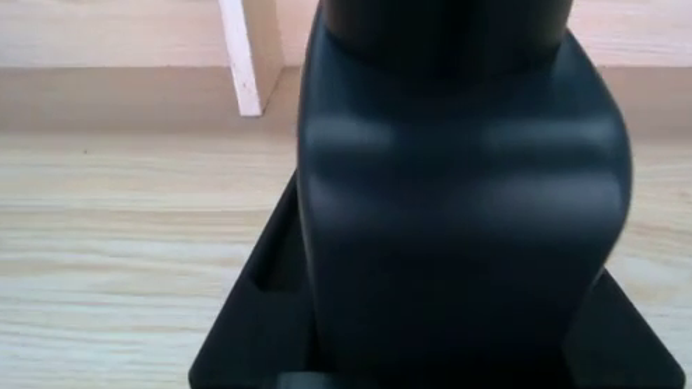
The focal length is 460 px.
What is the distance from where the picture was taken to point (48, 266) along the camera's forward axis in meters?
0.249

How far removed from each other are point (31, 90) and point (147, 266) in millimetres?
278

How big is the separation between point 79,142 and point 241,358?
329mm

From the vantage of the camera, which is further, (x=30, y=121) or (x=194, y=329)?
(x=30, y=121)

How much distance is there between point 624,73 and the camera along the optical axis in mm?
356

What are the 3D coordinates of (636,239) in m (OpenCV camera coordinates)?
(0.149, 0.023, 0.224)

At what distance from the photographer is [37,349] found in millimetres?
210

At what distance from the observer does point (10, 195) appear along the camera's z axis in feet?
0.982

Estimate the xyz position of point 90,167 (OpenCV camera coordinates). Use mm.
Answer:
(-170, -19, 316)

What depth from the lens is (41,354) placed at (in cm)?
20.7

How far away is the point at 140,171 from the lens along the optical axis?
306 mm

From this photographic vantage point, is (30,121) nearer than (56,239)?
No

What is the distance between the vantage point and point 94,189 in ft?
0.974

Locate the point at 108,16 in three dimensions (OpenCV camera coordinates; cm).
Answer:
(-20.5, -15.5, 40.3)

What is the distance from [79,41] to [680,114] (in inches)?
19.66

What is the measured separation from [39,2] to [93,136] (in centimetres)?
15.8

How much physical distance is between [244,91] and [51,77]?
0.211 meters

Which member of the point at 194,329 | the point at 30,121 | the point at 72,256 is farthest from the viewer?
the point at 30,121

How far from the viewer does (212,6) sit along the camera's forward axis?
38.3 centimetres

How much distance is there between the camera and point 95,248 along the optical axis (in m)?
0.256

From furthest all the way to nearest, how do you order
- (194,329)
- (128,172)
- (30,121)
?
(30,121) → (128,172) → (194,329)

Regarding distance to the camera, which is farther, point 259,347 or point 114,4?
point 114,4
